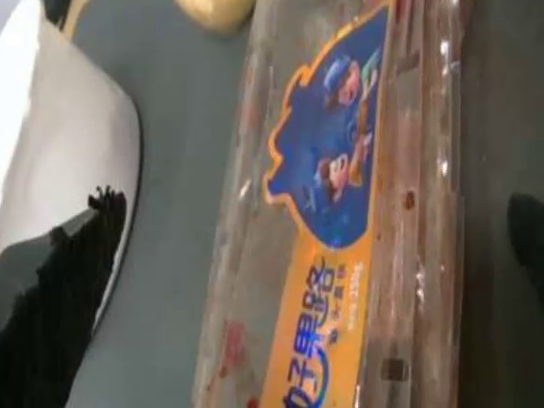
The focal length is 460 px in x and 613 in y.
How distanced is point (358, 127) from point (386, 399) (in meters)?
0.064

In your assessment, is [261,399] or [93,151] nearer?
[261,399]

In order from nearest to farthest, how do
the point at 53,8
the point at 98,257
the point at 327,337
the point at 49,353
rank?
the point at 49,353
the point at 98,257
the point at 327,337
the point at 53,8

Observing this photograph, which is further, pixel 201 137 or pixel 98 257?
pixel 201 137

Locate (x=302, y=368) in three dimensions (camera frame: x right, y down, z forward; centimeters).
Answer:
(0.9, 3.6, 13.3)

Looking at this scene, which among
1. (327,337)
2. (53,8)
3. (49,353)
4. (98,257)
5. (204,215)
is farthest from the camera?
(53,8)

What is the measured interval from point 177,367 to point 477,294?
159mm

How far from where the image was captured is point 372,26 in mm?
154

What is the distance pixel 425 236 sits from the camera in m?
0.116

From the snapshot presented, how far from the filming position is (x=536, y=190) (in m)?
0.136

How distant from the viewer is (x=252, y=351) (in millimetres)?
151

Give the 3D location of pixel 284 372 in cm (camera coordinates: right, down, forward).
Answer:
(0.4, 3.8, 13.8)

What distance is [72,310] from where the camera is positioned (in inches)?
3.72

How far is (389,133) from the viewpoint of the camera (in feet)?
0.443

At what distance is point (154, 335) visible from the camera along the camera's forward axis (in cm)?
26.6

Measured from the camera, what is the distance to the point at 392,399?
111mm

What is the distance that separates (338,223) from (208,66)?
0.180m

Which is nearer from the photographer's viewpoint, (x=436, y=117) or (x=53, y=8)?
(x=436, y=117)

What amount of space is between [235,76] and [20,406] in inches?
8.25

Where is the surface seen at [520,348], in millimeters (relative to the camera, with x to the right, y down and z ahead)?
(71, 31, 129)

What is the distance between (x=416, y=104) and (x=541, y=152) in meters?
0.043

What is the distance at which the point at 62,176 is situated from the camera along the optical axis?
11.19 inches

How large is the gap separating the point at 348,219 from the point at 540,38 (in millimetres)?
77
